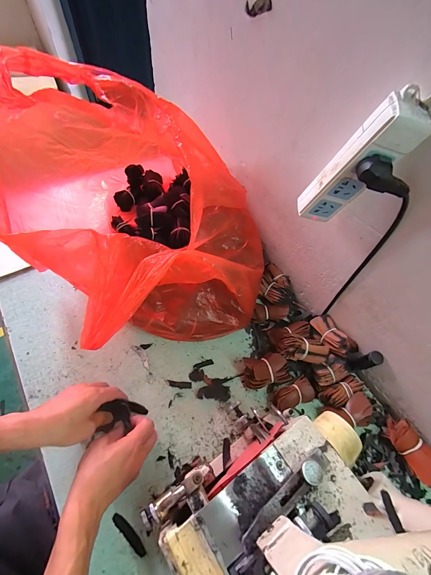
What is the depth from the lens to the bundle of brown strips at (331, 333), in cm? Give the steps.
Opposite edges: (313, 317), (349, 354)
Actual span across the line of sight ≈ 10.2 cm
Span in pixels = √((349 − 313)² + (354 − 317)²) = 52 px
Focal length ≈ 270 px
Distance from the camera = focal length × actual span / span in pixels = 270 × 10.2 / 52 = 53.0 cm
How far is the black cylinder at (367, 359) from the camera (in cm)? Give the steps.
Opposite edges: (349, 367), (383, 356)
Actual span across the line of sight ≈ 6.8 cm
Span in pixels = √((383 − 349)² + (367 − 356)²) = 36 px
Distance from the camera = focal length × actual span / span in pixels = 270 × 6.8 / 36 = 51.0 cm
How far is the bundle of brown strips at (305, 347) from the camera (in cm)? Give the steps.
Opposite edges: (282, 344), (328, 356)
Actual span across the line of sight ≈ 8.8 cm
Span in pixels = √((328 − 282)² + (356 − 344)²) = 48 px
Distance from the camera = focal length × actual span / span in pixels = 270 × 8.8 / 48 = 49.5 cm
